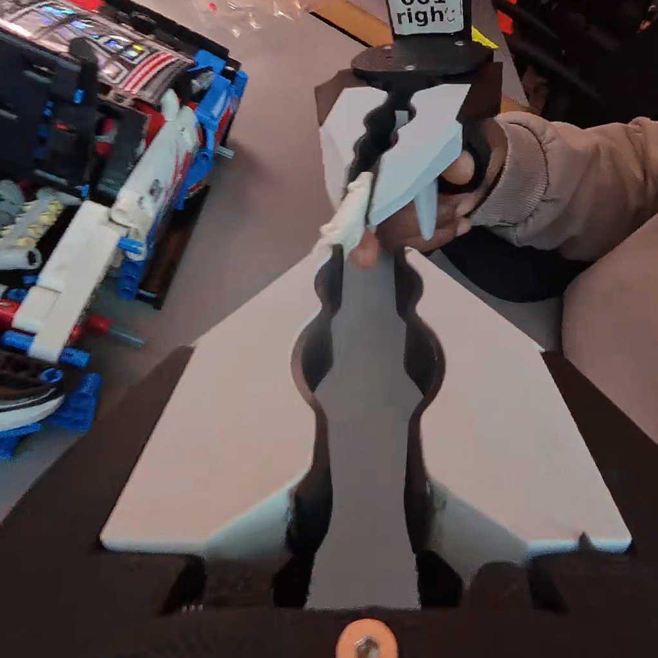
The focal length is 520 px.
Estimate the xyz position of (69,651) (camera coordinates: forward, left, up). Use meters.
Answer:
(0.058, 0.026, -0.033)

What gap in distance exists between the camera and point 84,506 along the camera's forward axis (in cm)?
7.2

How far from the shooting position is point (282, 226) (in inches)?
12.35

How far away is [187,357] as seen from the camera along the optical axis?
96 mm

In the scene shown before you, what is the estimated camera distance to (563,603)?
5.8 cm

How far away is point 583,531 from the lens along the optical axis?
2.54 inches

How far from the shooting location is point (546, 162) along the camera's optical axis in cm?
34.1

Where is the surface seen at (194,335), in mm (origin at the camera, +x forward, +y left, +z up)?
(234, 58, -1)

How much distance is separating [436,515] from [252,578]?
25 millimetres

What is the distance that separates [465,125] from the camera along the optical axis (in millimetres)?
213

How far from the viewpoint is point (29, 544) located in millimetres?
68

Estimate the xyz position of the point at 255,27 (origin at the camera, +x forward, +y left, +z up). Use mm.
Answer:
(465, 64, 279)

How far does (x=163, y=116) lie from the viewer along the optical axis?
9.64 inches
